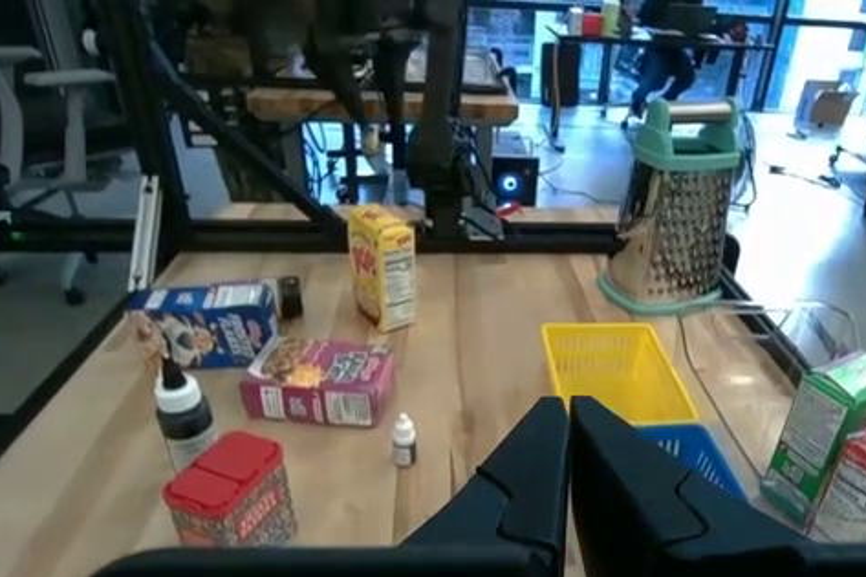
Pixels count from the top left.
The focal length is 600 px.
- If I push the green cereal carton at column 848, row 394 from its right side, will it move toward the centre or away from the centre of the photo?
[A] away from the centre
[B] toward the centre
- B
- Mirror this picture across its vertical midline: is the blue box at column 209, row 323 now right or left of centre?
[A] right
[B] left
- A
